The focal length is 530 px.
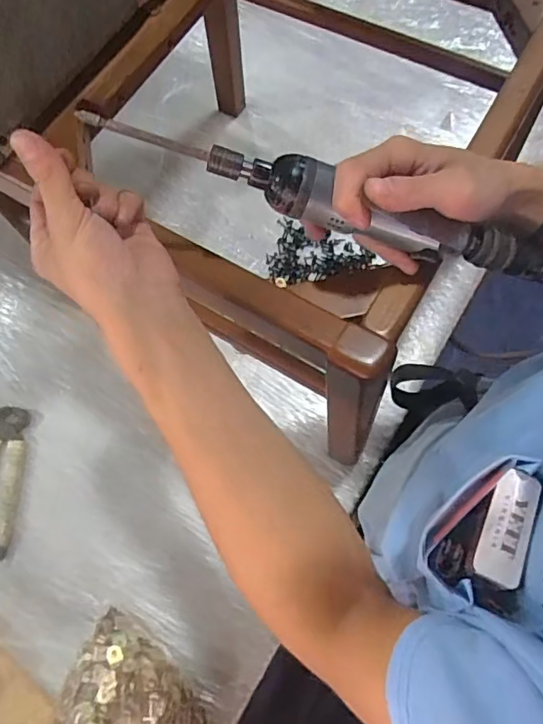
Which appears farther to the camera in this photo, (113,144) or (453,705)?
(113,144)

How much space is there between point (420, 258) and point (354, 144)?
660 millimetres

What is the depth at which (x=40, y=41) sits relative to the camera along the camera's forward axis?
0.403 m

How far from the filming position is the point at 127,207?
1.152ft

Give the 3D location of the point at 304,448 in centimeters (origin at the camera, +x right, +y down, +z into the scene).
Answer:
(4.8, 11.7, 76.3)

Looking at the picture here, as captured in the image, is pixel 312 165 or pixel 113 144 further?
pixel 113 144

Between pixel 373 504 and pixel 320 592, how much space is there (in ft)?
0.984

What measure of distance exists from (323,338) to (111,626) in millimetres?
519

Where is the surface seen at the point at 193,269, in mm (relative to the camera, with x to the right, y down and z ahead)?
(-57, -70, 390)

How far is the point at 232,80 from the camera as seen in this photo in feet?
2.736

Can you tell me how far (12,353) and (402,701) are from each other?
29.61 inches

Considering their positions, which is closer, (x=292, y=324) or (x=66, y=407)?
(x=292, y=324)

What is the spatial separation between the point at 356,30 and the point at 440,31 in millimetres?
437

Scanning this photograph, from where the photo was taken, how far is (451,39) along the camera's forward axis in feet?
3.007

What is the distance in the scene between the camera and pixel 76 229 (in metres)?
0.309

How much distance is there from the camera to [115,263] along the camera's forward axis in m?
0.314

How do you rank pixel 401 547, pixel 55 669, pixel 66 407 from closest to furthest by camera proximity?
1. pixel 401 547
2. pixel 55 669
3. pixel 66 407

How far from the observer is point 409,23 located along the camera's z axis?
943 millimetres

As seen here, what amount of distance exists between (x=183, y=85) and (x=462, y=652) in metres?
0.990

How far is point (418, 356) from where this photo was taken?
2.584 feet

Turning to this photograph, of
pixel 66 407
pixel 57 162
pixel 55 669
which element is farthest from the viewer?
pixel 66 407

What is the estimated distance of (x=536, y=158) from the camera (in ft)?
2.941

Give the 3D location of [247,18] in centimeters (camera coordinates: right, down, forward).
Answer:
(-4.2, -61.5, 89.2)
